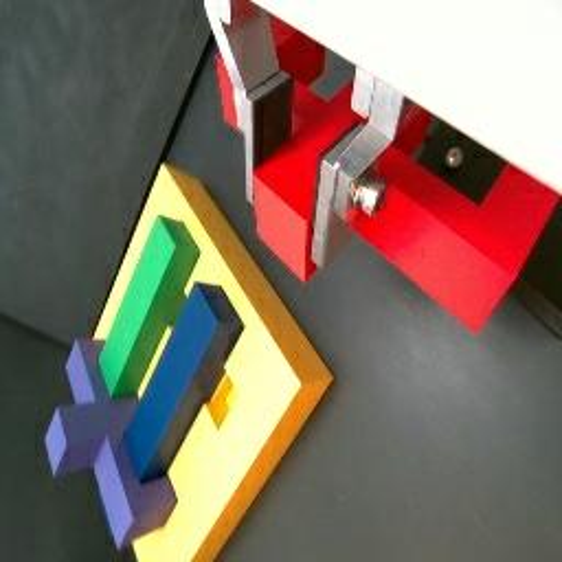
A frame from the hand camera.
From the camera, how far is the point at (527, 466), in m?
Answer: roughly 0.204 meters
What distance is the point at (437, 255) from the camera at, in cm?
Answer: roughly 13.5 centimeters
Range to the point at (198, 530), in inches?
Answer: roughly 11.2 inches
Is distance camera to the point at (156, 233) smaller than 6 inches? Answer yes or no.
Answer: no
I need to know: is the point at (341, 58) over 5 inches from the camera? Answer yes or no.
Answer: yes
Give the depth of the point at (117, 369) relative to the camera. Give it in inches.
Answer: roughly 12.9 inches
